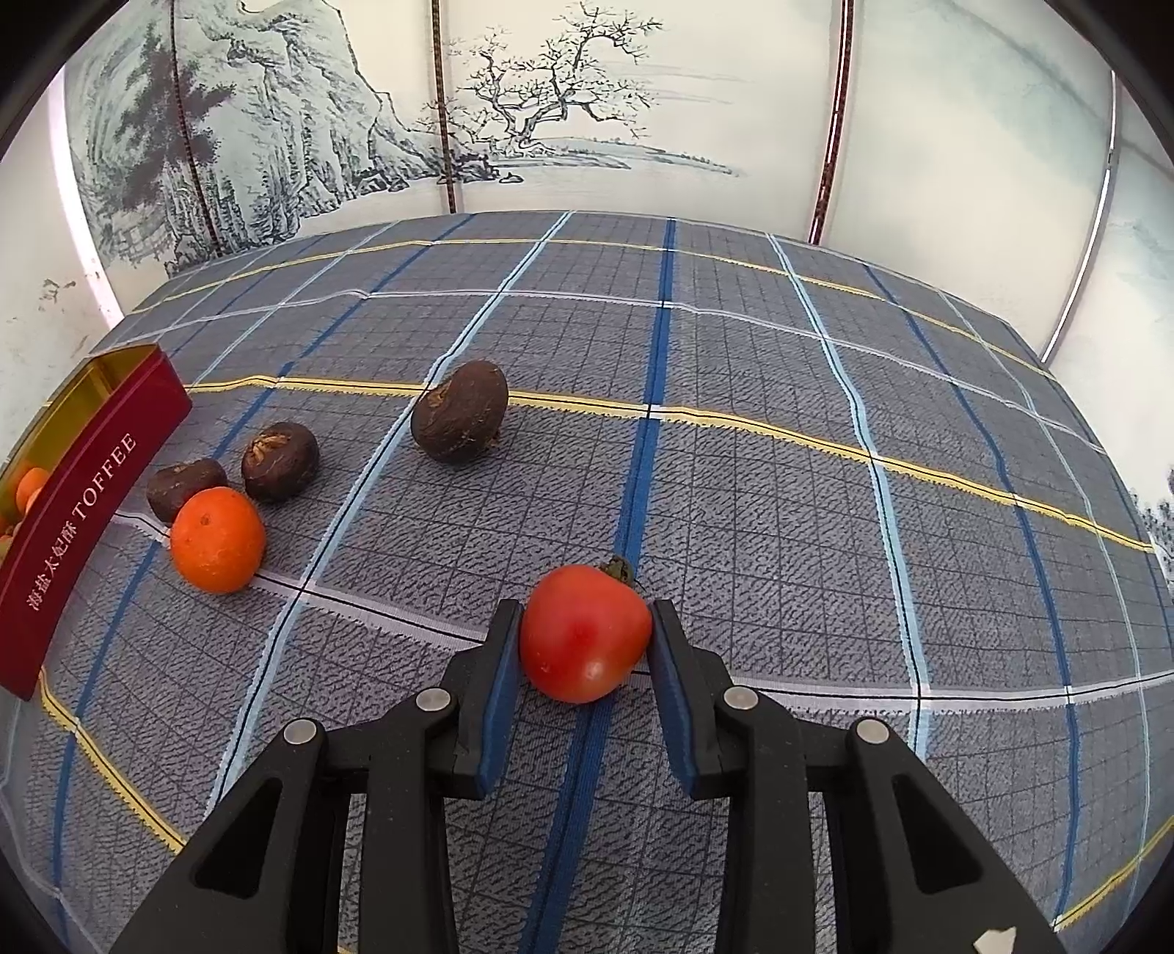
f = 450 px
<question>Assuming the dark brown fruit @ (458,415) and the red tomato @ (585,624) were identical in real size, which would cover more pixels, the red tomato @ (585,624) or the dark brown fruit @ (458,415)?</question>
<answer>the red tomato</answer>
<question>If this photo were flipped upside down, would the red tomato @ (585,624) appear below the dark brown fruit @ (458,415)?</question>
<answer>no</answer>
